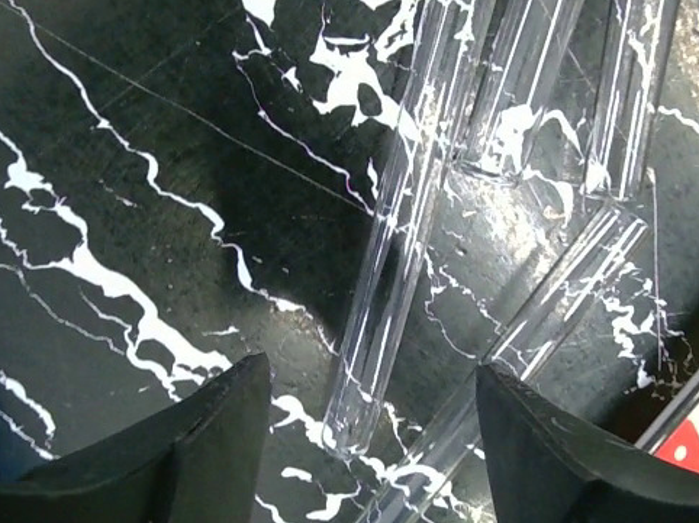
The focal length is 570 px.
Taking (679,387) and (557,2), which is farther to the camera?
(679,387)

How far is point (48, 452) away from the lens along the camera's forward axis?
0.200 metres

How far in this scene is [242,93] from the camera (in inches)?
6.52

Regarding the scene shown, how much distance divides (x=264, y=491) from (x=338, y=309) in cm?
8.0

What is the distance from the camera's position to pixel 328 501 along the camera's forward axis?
0.212 m

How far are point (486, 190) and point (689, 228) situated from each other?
72mm

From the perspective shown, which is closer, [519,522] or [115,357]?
[519,522]

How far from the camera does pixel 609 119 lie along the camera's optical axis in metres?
0.171

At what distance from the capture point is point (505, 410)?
0.117 metres

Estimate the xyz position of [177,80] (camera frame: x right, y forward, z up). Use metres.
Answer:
(-0.048, 0.164, 0.050)

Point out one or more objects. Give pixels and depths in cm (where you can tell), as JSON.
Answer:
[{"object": "black table", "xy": [92, 165], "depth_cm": 17.0}, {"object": "glass tubes", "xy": [408, 245]}]

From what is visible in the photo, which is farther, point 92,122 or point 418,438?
point 418,438

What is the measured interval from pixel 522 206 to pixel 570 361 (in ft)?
0.203

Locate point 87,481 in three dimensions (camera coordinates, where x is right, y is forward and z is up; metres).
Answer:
(-0.032, 0.069, -0.027)

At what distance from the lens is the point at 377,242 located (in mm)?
181

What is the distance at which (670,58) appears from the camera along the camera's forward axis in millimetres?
167

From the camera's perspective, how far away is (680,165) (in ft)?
0.581

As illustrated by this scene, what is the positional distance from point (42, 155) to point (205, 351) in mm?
75
